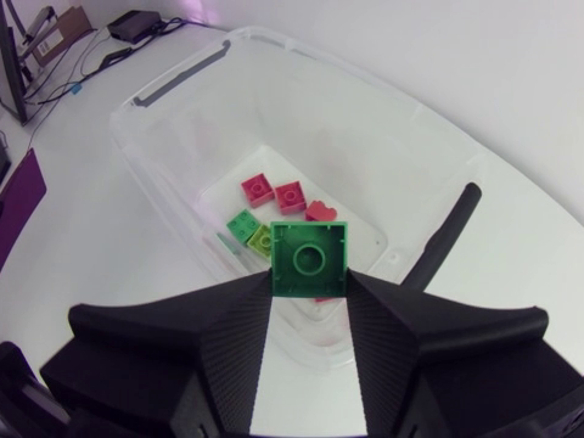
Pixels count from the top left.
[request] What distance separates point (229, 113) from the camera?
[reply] 32.0 cm
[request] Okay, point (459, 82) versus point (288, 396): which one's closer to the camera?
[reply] point (288, 396)
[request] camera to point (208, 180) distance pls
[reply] 37.7 cm
